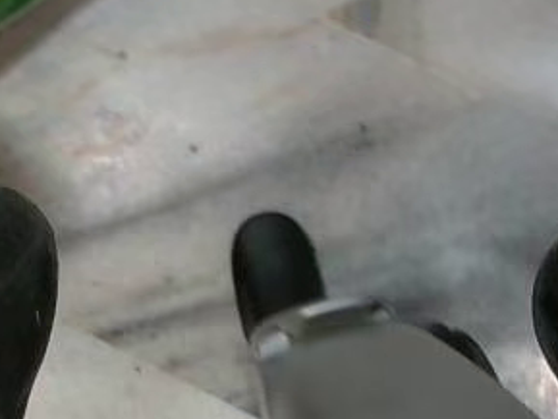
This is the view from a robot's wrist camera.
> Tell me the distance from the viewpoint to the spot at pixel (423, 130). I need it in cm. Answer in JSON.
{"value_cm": 63.8}
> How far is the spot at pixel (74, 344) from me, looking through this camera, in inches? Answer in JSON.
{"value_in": 25.3}
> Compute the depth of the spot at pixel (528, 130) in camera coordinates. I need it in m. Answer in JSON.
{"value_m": 0.637}
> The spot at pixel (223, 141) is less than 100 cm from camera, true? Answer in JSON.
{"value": true}
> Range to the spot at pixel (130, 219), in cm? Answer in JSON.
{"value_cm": 64.0}
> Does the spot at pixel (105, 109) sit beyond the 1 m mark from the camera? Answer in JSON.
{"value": false}
